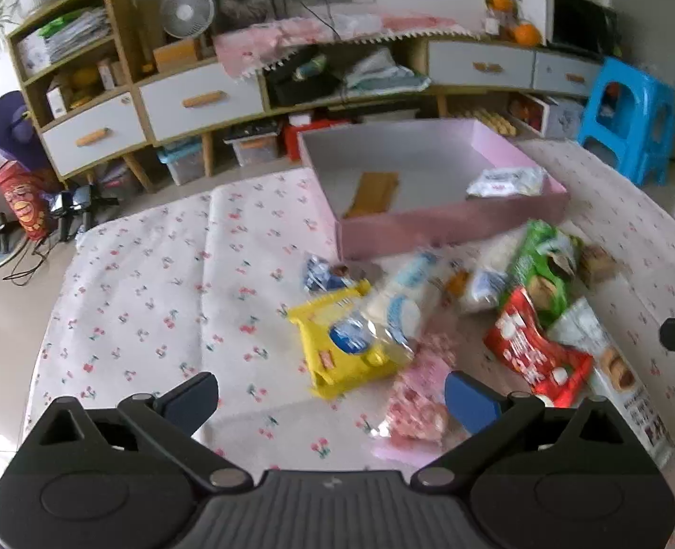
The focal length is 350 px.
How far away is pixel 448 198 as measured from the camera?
12.65 inches

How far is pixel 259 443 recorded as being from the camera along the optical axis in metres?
0.172

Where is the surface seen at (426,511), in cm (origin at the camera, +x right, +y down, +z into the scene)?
(1.5, 3.9, 4.8)

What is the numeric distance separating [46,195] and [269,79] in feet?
2.639

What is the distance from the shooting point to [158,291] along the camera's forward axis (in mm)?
261

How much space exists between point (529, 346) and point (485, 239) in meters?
0.125

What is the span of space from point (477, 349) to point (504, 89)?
1.096 m

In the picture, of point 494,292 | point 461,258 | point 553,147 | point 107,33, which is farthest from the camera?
point 107,33

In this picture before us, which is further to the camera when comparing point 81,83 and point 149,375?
point 81,83

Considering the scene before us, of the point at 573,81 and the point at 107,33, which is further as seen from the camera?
the point at 573,81

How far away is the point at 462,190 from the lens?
1.088 ft

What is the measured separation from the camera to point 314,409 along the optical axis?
0.606 feet

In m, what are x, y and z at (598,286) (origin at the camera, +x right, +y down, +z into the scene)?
(0.213, 0.007, 0.230)

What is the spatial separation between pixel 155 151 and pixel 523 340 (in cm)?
113.0

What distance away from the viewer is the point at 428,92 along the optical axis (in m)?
0.918

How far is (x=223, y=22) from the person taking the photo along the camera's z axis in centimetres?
82.4

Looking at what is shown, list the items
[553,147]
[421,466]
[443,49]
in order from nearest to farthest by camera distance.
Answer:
1. [421,466]
2. [553,147]
3. [443,49]

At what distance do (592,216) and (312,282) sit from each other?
0.300 meters

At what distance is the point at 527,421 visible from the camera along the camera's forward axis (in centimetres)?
7.6

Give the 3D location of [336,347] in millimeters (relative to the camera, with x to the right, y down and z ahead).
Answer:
(0, 39, 189)

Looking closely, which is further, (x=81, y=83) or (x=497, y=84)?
(x=497, y=84)

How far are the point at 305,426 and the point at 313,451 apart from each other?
0.050 feet

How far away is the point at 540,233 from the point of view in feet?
0.738
